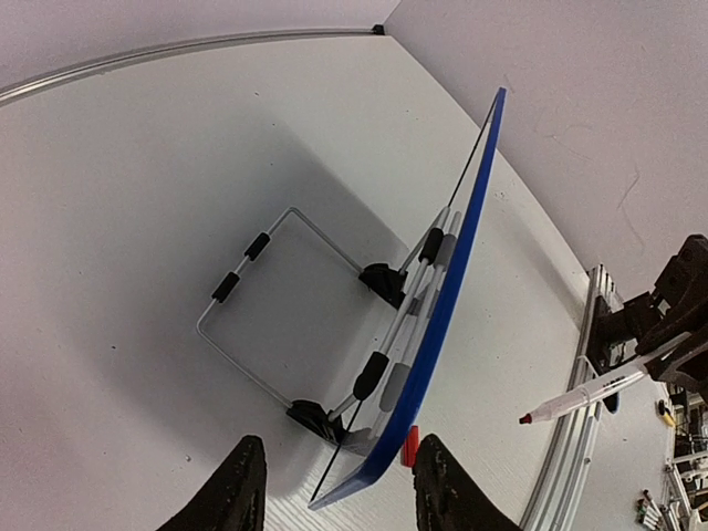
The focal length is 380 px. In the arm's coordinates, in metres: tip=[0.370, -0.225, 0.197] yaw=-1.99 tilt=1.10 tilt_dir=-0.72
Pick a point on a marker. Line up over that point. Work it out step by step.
Marker: at (615, 381)
Going straight down, the gripper lands at: (345, 449)
Error right in the image: about 0.120 m
Error up in the image: about 0.018 m
Image right, in the arm's axes = (cos(yaw), sin(yaw)) = (cos(-1.99), sin(-1.99)) = (-0.407, -0.913)
Image up, in the arm's axes = (-sin(yaw), cos(yaw)) = (0.913, -0.407)
Move = error right * image right + error up * image up = 0.120 * (-0.407, -0.913) + 0.018 * (0.913, -0.407) = (-0.032, -0.117) m
Target = tip + move = (0.370, -0.225) + (-0.032, -0.117) = (0.338, -0.342) m
Length of the move = sqrt((-0.032)^2 + (-0.117)^2) = 0.121 m
Lined up to begin with (within 0.02 m)? 0.121 >= 0.02, so no
